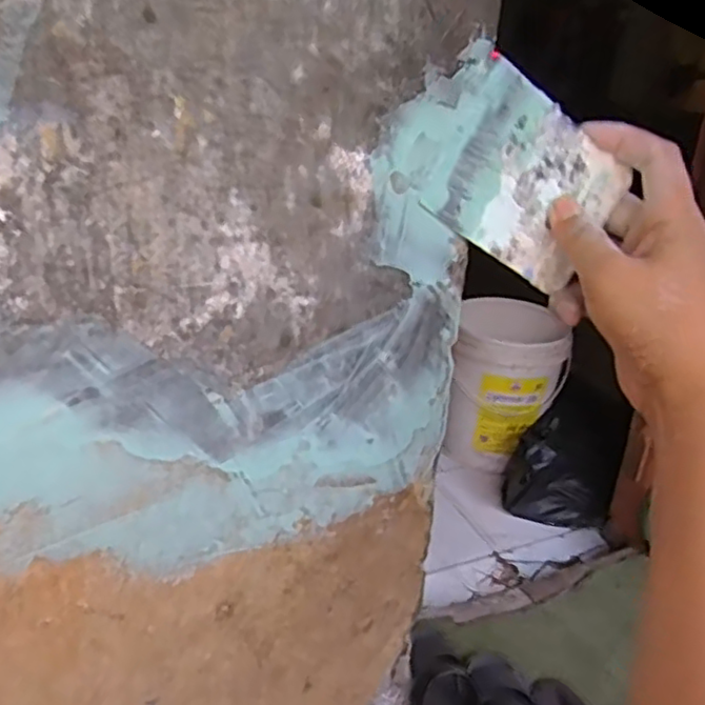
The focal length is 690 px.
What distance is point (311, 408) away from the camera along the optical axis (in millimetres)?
365

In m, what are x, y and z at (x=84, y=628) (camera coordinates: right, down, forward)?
(-0.141, 0.145, 0.361)

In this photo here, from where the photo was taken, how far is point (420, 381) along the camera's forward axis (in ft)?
1.274

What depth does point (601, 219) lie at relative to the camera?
1.233 ft

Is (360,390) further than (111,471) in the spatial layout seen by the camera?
Yes

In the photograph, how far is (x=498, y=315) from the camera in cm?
166.6

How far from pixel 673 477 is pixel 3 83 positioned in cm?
30.7

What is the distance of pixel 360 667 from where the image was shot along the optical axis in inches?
18.59

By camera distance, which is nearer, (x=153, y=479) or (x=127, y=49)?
(x=127, y=49)

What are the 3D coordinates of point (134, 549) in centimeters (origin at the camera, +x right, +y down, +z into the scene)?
(-11.3, 10.2, 35.3)

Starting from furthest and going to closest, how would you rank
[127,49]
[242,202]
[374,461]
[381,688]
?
[381,688]
[374,461]
[242,202]
[127,49]

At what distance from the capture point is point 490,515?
5.402 ft

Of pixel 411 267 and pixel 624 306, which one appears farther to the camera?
pixel 411 267

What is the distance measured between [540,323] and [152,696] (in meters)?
1.320

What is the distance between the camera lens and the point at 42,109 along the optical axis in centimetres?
25.5

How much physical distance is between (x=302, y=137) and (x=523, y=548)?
1.394 meters

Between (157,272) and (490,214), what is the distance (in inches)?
6.76

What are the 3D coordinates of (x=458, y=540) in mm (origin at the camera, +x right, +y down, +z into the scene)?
(243, 431, 1571)

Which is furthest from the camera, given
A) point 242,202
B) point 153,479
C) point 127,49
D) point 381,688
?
point 381,688

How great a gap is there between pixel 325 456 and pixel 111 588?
0.131 meters

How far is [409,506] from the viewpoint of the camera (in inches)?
16.79

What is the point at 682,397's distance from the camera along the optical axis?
29.5 centimetres

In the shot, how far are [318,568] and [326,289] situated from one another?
7.07 inches
